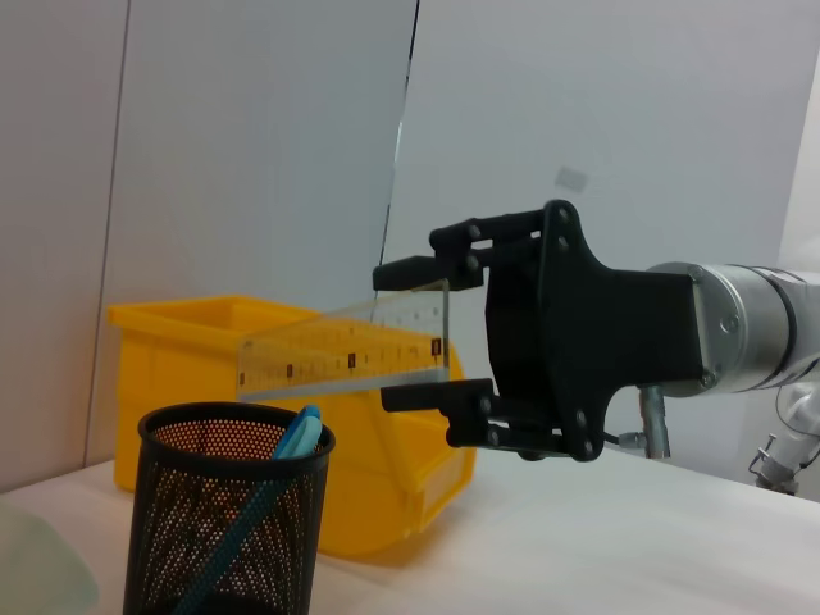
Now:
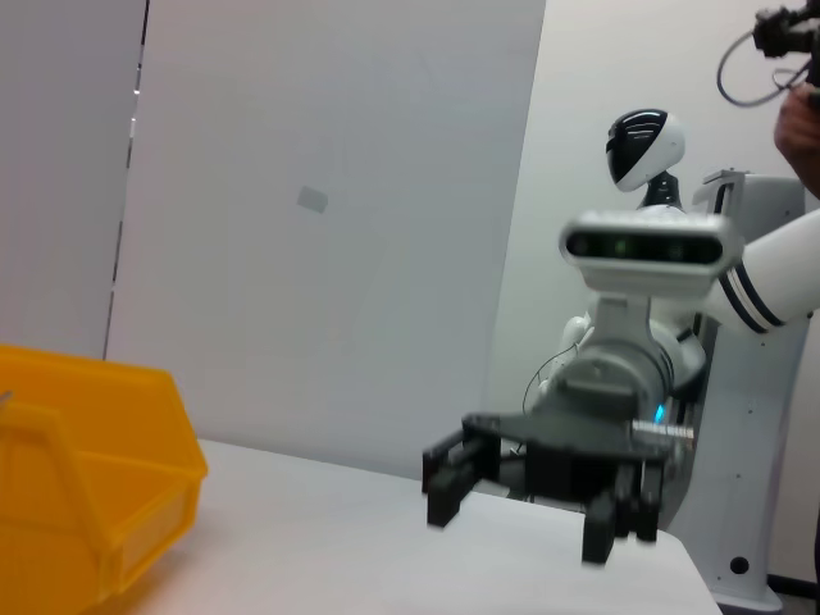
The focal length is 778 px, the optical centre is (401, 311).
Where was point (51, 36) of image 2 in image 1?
[341, 36]
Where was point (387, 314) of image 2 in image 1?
hidden
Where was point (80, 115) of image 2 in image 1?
[361, 108]
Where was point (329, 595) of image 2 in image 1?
[602, 561]
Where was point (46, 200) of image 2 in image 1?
[333, 186]
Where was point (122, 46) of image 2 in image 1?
[396, 42]
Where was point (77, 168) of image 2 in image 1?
[357, 156]
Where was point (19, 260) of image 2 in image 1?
[311, 240]
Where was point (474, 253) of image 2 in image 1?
[746, 231]
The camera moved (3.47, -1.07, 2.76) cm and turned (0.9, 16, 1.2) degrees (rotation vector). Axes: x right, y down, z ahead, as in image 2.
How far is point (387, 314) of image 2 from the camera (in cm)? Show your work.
In image 1: hidden, so can't triangulate
Depth ≈ 81.2 cm
